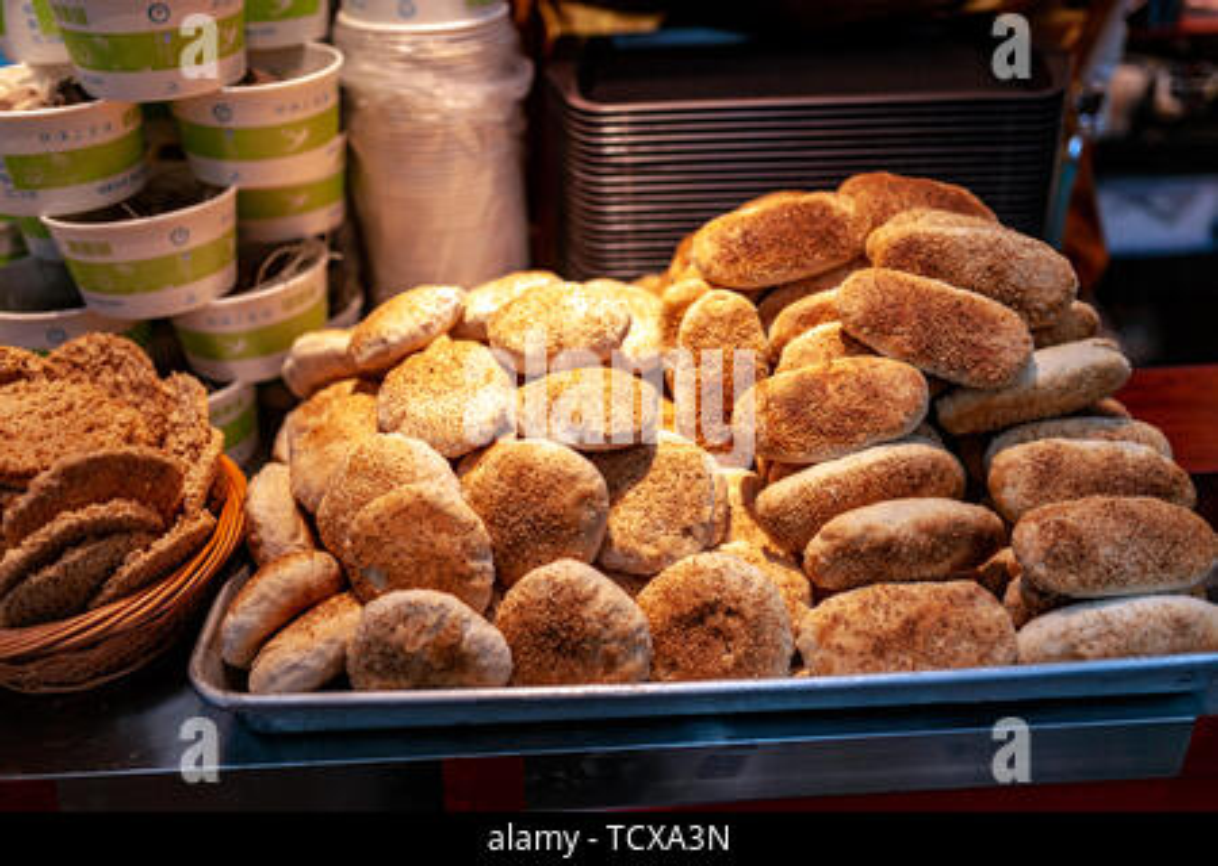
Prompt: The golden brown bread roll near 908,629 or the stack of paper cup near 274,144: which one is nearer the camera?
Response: The golden brown bread roll

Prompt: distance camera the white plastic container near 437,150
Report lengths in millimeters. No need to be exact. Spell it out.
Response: One thousand three hundred one millimetres

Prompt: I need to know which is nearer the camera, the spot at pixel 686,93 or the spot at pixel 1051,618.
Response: The spot at pixel 1051,618

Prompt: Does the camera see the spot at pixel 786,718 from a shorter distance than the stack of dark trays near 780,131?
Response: Yes

